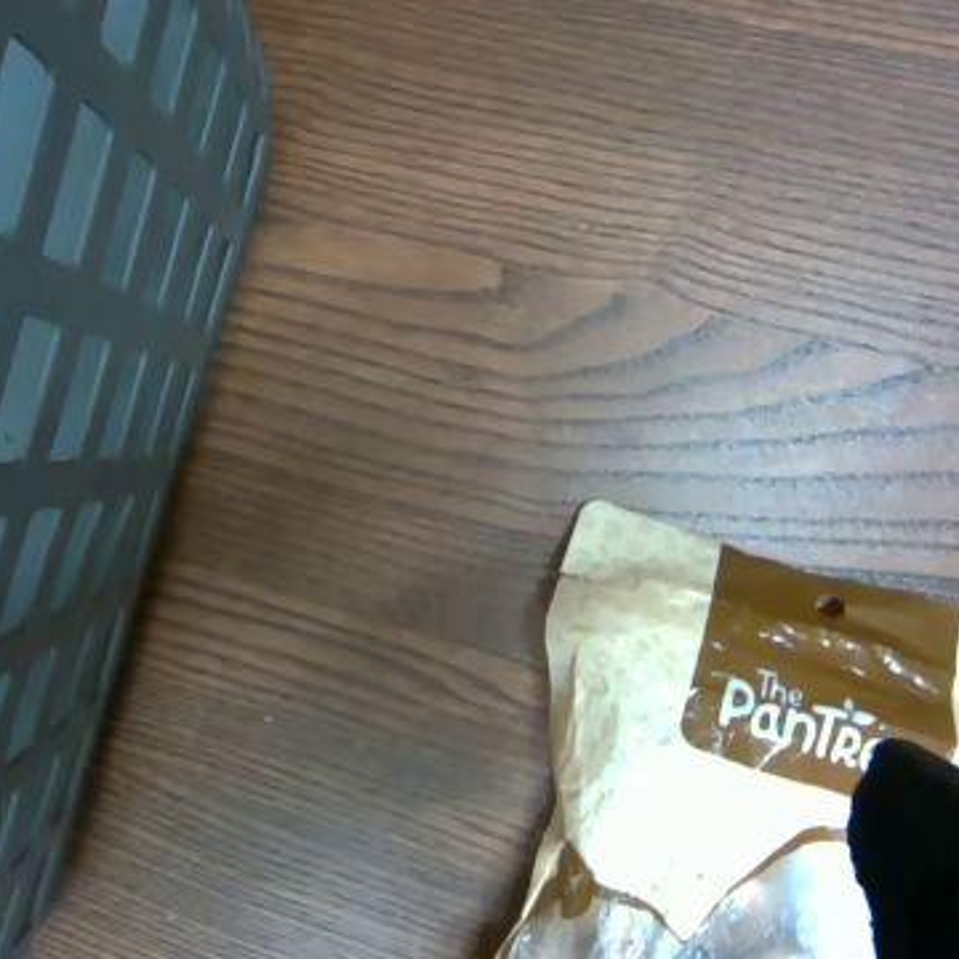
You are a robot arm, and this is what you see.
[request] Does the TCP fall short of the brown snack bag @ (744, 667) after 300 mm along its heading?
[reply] No
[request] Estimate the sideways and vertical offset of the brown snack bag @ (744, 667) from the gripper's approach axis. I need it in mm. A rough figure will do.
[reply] right 98, down 80
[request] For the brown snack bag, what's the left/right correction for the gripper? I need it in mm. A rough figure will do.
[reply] right 98
